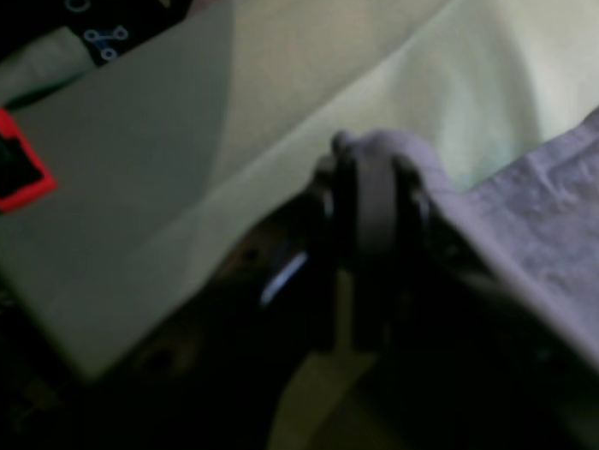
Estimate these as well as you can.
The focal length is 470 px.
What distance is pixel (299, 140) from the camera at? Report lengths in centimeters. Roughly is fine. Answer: 28cm
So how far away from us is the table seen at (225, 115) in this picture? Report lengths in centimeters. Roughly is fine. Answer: 28cm
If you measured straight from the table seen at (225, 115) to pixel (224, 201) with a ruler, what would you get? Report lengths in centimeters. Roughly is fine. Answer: 5cm
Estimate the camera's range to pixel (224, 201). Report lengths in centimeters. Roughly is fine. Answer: 26cm
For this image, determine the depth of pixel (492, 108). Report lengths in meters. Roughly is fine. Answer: 0.30m
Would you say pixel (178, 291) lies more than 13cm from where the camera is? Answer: Yep
